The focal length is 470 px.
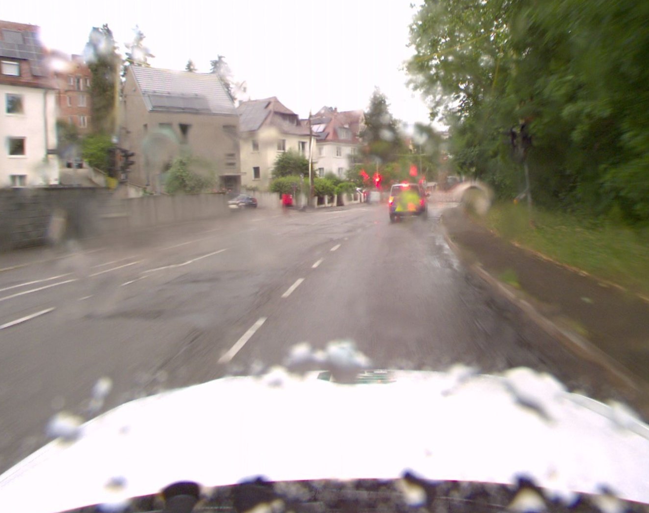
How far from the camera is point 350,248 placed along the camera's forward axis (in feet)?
41.9

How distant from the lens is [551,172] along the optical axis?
1451cm

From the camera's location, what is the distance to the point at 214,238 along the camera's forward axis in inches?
675

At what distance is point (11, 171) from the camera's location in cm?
3450

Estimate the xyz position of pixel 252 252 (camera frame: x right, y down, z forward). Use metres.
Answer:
(-1.84, -0.15, 12.63)

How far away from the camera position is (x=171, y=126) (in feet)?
129

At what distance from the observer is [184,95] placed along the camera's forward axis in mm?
41193

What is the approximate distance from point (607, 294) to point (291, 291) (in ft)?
14.5

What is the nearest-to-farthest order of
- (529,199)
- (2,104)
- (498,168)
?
1. (529,199)
2. (498,168)
3. (2,104)

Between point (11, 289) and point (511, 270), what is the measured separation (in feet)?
27.6

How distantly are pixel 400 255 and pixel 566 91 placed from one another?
16.4ft

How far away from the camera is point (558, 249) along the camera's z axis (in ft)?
30.5

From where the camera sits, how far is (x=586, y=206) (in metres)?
11.5

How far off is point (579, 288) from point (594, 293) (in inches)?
9.8

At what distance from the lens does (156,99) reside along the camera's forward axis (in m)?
39.3

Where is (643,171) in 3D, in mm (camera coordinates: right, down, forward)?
(4275, -1118, 6005)

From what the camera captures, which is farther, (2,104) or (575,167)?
(2,104)

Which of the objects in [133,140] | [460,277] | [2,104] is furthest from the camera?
[133,140]

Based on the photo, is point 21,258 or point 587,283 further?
point 21,258

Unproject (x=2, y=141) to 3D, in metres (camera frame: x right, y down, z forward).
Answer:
(-22.55, -8.13, 33.93)

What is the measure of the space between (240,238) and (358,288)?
31.2 feet

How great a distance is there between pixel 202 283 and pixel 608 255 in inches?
265

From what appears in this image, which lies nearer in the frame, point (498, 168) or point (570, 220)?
point (570, 220)
